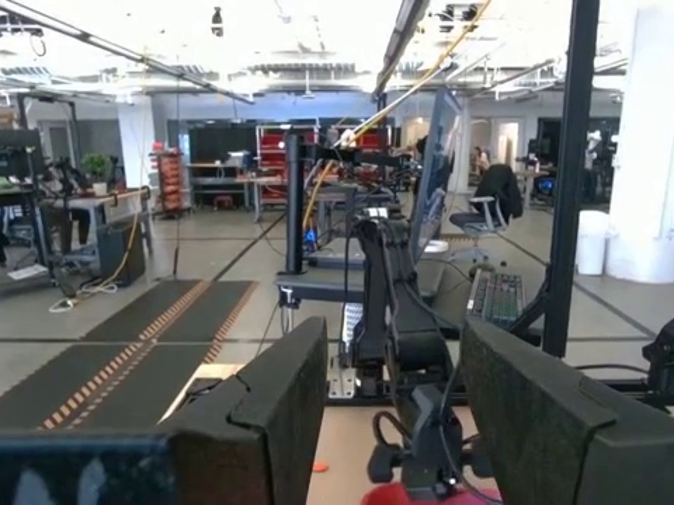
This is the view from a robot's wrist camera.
In this image, the depth of pixel (6, 42) is roughly 5.36 m.
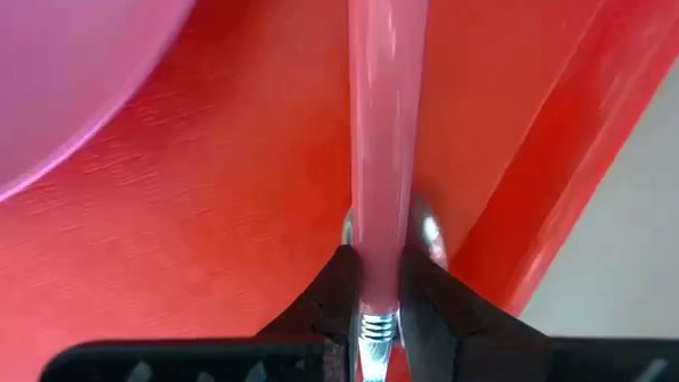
In this image, the depth of pixel (341, 330) is roughly 0.06 m.
